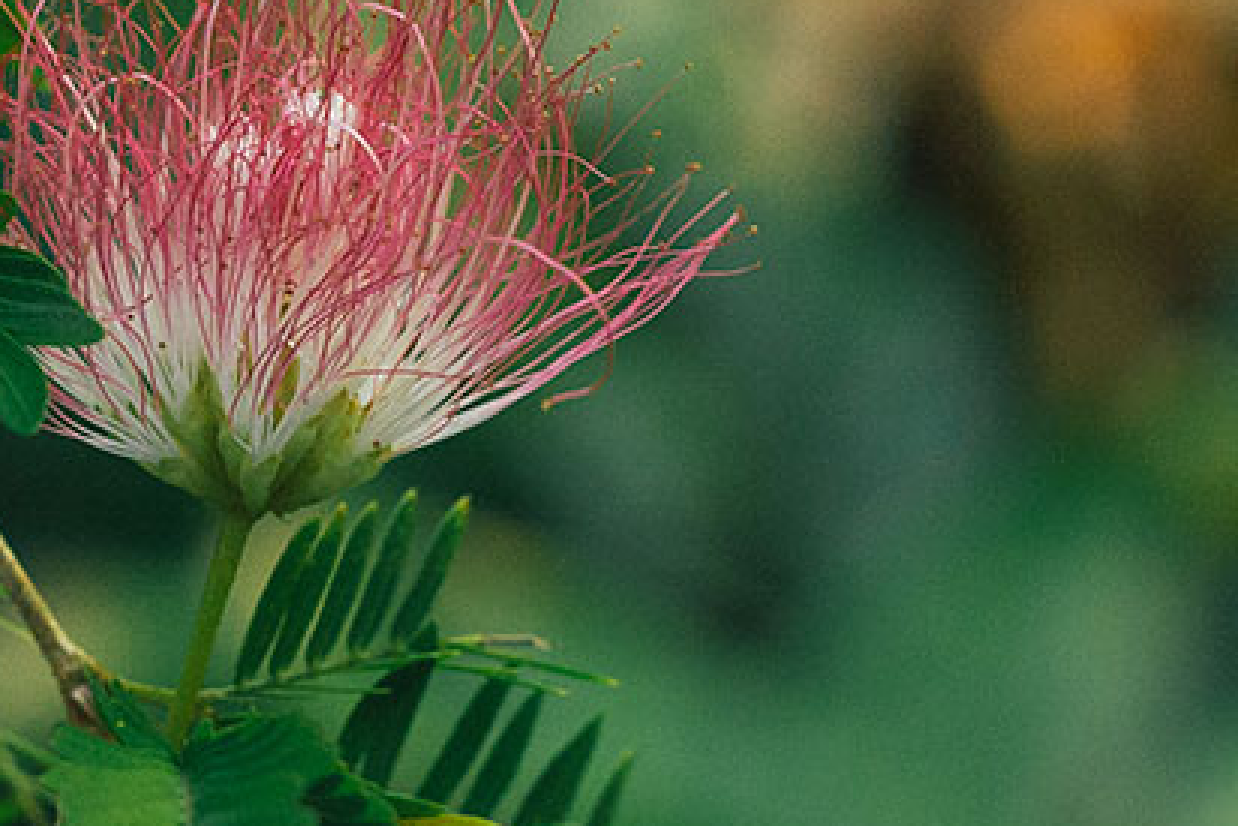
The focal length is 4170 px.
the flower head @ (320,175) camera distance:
305 mm
